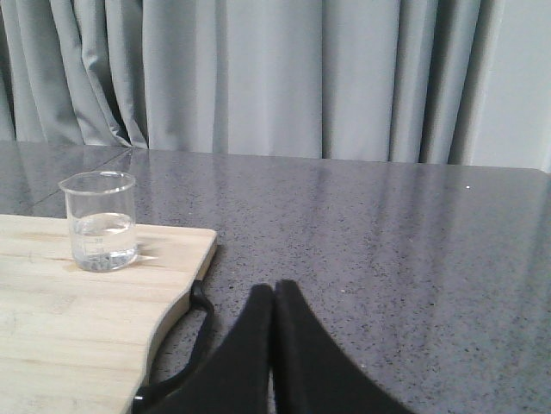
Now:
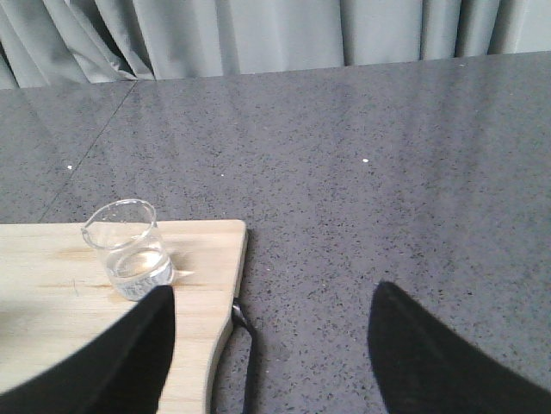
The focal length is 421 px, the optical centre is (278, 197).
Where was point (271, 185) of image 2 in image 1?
[245, 219]
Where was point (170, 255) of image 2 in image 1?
[136, 244]
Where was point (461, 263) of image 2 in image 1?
[423, 283]
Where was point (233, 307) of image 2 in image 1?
[193, 286]
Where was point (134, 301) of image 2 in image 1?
[90, 271]
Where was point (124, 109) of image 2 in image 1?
[114, 162]
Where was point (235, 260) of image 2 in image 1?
[201, 254]
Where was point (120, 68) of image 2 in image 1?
[118, 134]
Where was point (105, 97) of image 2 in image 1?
[96, 155]
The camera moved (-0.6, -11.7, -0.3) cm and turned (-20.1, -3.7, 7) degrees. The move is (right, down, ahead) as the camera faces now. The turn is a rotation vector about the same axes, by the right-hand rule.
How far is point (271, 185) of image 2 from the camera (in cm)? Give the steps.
Same point in image 1: (245, 219)
Lens distortion: small
Without the rotation = (245, 219) rotated by (20.1, 3.7, -7) degrees = (265, 70)
Shift in y = 70 − 185 = -115 px
Pixels from centre = 70 − 197 = -127 px
Depth = (focal length × move down − pixels from centre × move ahead) / shift = (421 × (-11.7) − (-127) × (-0.3)) / (-115) = (-4925.7 − 38.1) / (-115) = -4963.8 / (-115) = 43.2 cm
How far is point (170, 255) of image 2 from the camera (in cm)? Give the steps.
Same point in image 1: (136, 244)
Lens distortion: small
Without the rotation = (136, 244) rotated by (20.1, 3.7, -7) degrees = (161, 111)
Shift in y = 111 − 255 = -144 px
Pixels from centre = 111 − 197 = -86 px
Depth = (focal length × move down − pixels from centre × move ahead) / shift = (421 × (-11.7) − (-86) × (-0.3)) / (-144) = (-4925.7 − 25.8) / (-144) = -4951.5 / (-144) = 34.4 cm
